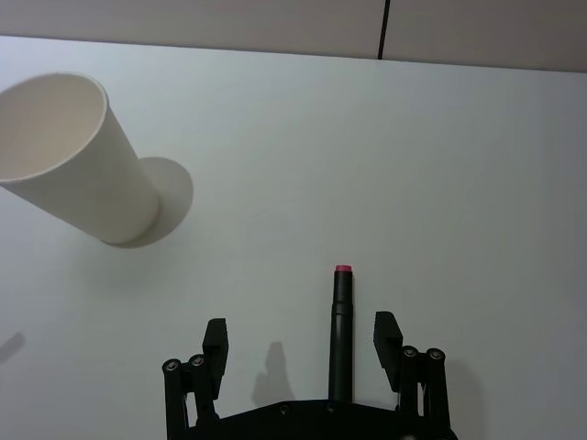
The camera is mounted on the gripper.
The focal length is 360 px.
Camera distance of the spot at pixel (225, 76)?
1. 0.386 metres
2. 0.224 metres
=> 1. 0.386 metres
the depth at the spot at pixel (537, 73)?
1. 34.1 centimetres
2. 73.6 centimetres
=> 1. 34.1 centimetres
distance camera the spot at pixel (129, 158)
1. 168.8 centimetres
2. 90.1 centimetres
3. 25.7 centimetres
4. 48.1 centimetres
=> 3. 25.7 centimetres
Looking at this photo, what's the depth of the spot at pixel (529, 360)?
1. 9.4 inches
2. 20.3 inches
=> 1. 9.4 inches
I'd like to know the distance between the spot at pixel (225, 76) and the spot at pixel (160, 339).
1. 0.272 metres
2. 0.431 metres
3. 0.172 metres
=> 1. 0.272 metres
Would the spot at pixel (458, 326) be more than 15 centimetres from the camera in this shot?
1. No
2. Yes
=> 2. Yes
